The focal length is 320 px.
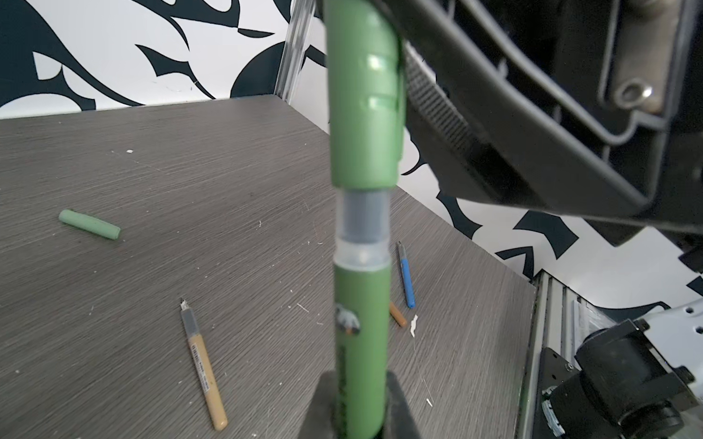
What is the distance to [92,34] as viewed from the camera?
18.49 inches

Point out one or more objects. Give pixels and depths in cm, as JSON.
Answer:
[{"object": "green pen", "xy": [359, 333], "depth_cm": 6.1}, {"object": "orange-brown pen", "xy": [397, 314], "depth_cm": 41.7}, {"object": "tan pen", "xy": [204, 367], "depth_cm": 28.7}, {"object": "pale green cap", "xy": [89, 224], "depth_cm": 34.4}, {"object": "blue pen", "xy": [406, 276], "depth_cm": 47.4}]

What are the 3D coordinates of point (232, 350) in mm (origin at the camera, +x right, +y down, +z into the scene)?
(-116, 119, 316)

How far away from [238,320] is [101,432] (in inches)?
5.01

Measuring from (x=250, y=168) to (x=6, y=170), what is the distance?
284 millimetres

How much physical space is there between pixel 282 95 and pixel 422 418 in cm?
74.3

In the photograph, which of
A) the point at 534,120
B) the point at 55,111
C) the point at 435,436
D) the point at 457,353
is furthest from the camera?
the point at 55,111

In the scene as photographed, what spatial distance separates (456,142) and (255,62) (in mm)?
759

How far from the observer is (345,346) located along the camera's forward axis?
0.06 metres

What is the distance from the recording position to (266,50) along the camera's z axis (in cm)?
73.4

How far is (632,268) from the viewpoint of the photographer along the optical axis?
1.857 feet

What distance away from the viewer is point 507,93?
6.0 centimetres

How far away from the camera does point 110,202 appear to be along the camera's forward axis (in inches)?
15.20

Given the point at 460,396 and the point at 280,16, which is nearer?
the point at 460,396

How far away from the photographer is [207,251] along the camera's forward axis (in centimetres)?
38.7

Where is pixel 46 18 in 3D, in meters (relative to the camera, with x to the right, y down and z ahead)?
(-0.408, -0.251, 0.423)

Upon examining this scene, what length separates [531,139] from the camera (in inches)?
2.62

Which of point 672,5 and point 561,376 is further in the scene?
point 561,376
